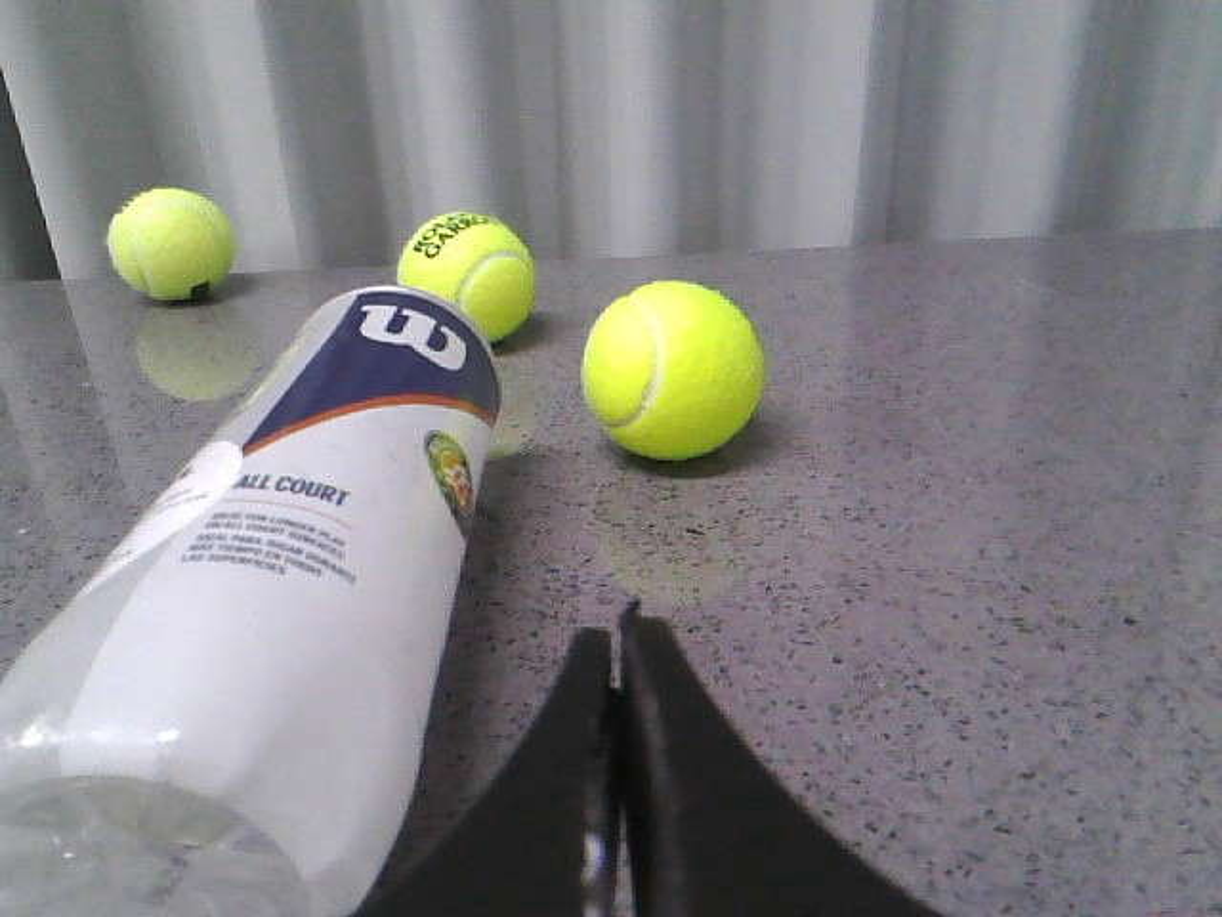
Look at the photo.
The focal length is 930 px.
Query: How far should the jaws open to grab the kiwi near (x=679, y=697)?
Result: Not visible
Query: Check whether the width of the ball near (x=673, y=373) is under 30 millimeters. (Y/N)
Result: N
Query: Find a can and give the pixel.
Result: (x=289, y=595)
